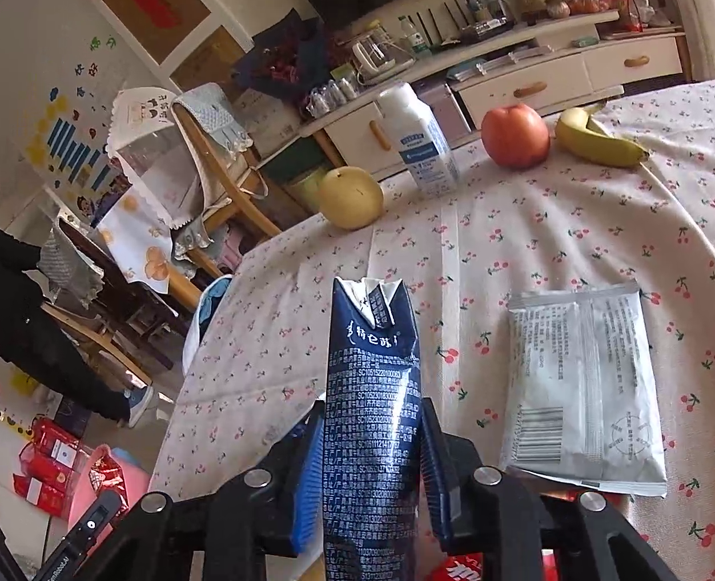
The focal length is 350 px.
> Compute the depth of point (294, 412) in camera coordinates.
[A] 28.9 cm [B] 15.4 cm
A
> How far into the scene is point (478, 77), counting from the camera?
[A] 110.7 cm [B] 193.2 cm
A
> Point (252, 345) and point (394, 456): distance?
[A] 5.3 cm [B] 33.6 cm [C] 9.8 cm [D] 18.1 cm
B
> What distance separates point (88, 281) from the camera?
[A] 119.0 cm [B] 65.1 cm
A
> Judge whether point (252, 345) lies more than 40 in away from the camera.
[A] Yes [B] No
B
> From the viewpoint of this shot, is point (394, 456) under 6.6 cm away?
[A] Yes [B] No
B
